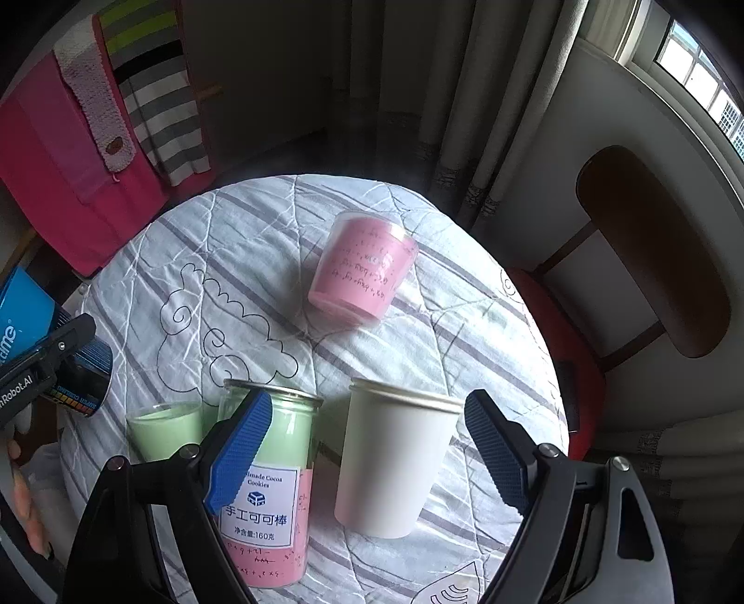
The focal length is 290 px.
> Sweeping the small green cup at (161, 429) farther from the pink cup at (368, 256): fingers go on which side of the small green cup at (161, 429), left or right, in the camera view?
Right
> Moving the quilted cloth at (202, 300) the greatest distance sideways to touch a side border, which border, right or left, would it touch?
Right
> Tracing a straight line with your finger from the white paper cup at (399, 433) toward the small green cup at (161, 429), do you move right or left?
Left
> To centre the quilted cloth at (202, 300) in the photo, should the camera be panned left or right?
Left
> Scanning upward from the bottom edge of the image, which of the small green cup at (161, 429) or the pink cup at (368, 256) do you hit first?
The small green cup
